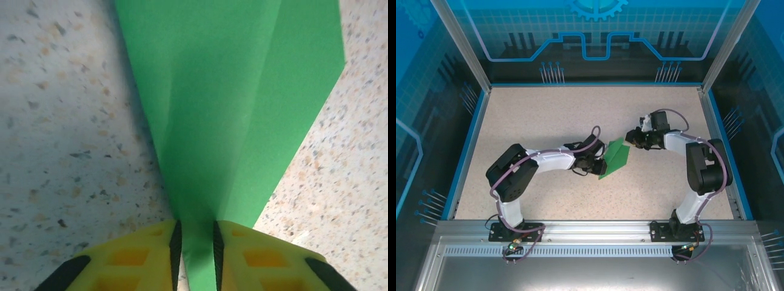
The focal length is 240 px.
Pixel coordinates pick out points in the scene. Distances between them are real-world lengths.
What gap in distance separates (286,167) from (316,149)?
0.021m

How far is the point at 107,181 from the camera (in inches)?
3.52

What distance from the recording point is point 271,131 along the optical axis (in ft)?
0.371

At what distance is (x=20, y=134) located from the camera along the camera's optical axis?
7.8cm

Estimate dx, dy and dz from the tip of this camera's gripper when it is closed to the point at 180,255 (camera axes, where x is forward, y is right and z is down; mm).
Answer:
(10, -7, 14)

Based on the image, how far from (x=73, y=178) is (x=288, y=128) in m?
0.098

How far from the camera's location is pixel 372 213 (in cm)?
14.6

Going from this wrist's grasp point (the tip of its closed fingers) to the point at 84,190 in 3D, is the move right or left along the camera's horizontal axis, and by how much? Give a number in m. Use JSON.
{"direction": "left", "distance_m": 0.042}

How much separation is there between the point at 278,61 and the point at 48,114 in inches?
3.87

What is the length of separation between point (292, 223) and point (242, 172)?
4.3 cm

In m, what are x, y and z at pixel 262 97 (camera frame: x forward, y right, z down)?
(0.109, 0.032, -0.022)

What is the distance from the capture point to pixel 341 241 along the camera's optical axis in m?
0.139

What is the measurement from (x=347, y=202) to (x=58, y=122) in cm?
15.4

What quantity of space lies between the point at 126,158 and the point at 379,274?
0.589ft

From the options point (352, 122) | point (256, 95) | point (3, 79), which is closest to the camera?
point (3, 79)

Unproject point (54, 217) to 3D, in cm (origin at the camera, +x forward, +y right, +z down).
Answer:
(8.4, -5.0, 2.6)

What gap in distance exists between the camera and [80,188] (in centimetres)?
8.6

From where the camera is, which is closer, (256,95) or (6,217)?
(6,217)

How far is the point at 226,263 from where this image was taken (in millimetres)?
65

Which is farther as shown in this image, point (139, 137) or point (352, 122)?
point (352, 122)

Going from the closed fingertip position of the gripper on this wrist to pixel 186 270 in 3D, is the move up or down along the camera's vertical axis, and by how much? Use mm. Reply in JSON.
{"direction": "down", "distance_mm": 22}

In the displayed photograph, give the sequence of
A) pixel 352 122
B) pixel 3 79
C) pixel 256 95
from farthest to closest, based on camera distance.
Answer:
1. pixel 352 122
2. pixel 256 95
3. pixel 3 79

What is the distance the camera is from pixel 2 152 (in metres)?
0.077

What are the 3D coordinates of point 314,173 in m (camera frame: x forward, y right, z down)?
(0.125, 0.064, 0.015)

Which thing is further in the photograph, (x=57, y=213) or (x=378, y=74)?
(x=378, y=74)

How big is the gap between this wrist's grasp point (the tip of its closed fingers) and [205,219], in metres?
0.013

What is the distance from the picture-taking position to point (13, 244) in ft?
0.265
